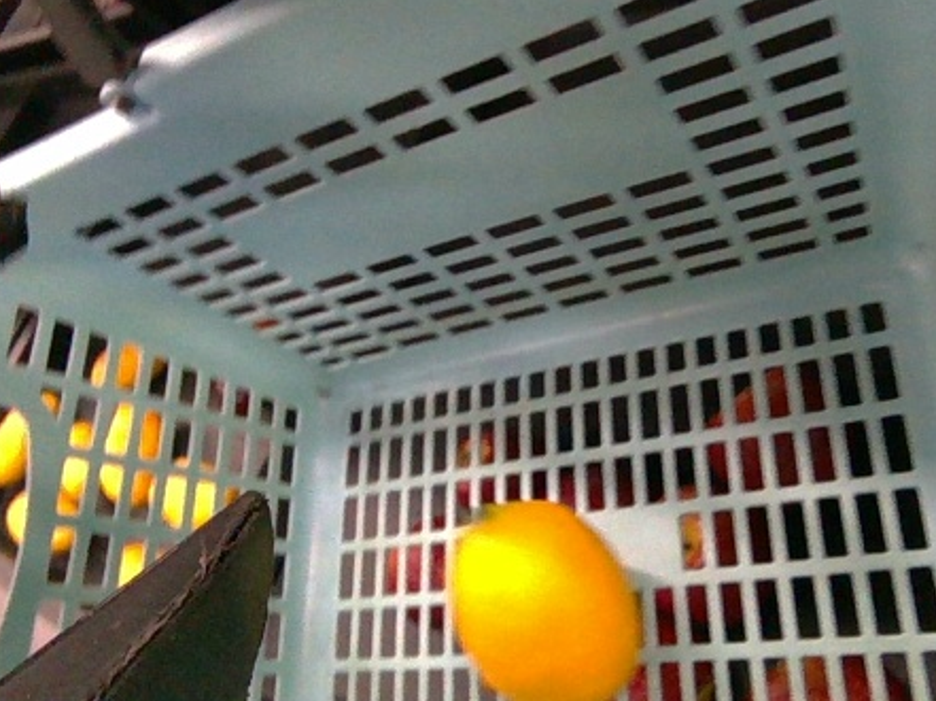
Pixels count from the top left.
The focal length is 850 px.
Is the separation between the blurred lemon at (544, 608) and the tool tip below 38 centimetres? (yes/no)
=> Yes
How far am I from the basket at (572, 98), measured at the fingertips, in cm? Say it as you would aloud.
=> Nineteen centimetres
